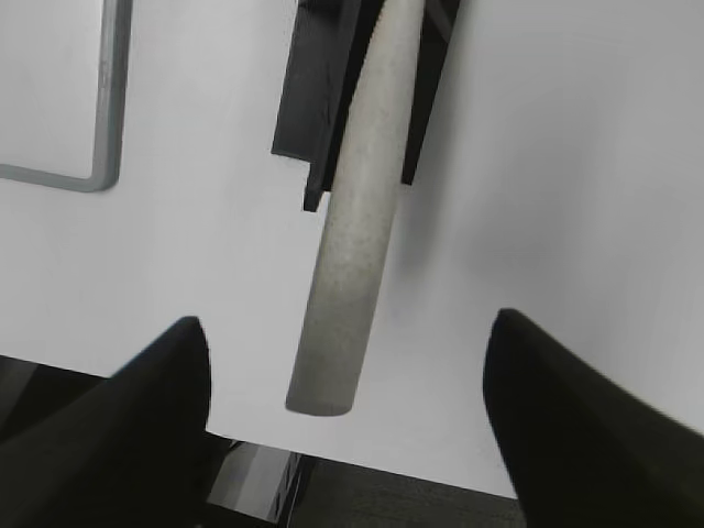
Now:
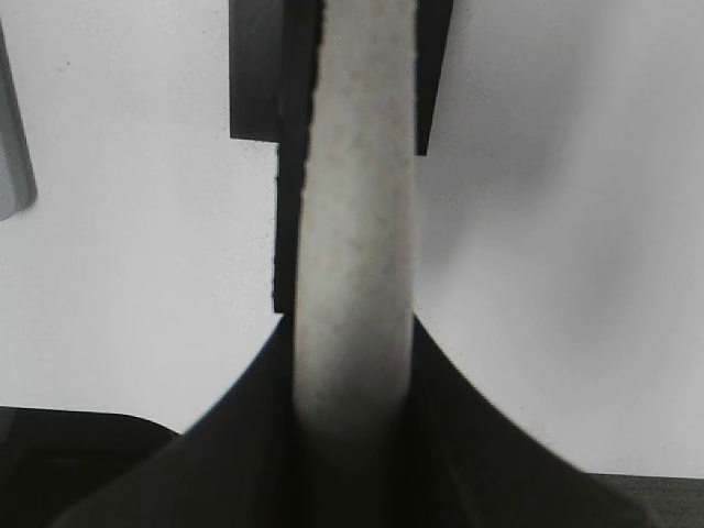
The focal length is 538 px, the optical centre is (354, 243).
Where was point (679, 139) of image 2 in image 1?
[597, 194]
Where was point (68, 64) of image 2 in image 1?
[169, 86]
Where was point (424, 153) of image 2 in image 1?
[409, 183]
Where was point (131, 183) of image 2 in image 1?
[191, 178]
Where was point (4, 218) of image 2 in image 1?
[90, 192]
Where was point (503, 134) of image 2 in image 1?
[469, 175]
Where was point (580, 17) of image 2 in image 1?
[525, 97]
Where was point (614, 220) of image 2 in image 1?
[551, 254]
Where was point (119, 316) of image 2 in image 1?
[154, 289]
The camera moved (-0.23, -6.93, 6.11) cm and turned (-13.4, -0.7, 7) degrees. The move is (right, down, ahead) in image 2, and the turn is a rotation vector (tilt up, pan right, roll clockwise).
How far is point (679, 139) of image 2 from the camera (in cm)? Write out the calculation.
Match in image 1: (597, 194)
Lens distortion: small
With the camera's turn undone = (597, 194) rotated by (13.4, 0.7, -7) degrees = (603, 29)
Disparity in y = 29 - 139 = -110 px
Pixels from centre = 29 - 243 = -214 px
Depth = (focal length × move down - pixels from centre × move ahead) / disparity = (538 × (-6.93) - (-214) × 6.11) / (-110) = (-3728.34 - (-1307.54)) / (-110) = -2420.8 / (-110) = 22.0 cm
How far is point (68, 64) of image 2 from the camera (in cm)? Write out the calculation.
Match in image 1: (169, 86)
Lens distortion: small
With the camera's turn undone = (169, 86) rotated by (13.4, 0.7, -7) degrees = (131, -35)
Disparity in y = -35 - 64 = -99 px
Pixels from centre = -35 - 243 = -278 px
Depth = (focal length × move down - pixels from centre × move ahead) / disparity = (538 × (-6.93) - (-278) × 6.11) / (-99) = (-3728.34 - (-1698.58)) / (-99) = -2029.76 / (-99) = 20.5 cm
